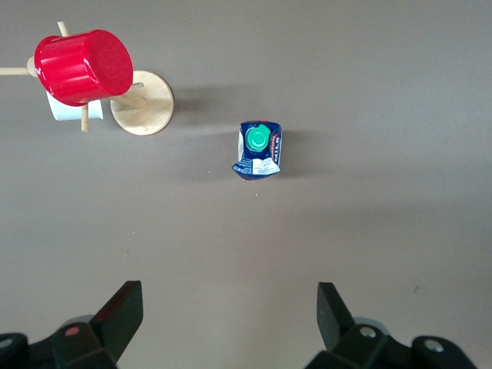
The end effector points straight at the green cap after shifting 2.4 cm right and 11.2 cm up.
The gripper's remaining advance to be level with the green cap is 25.1 cm.
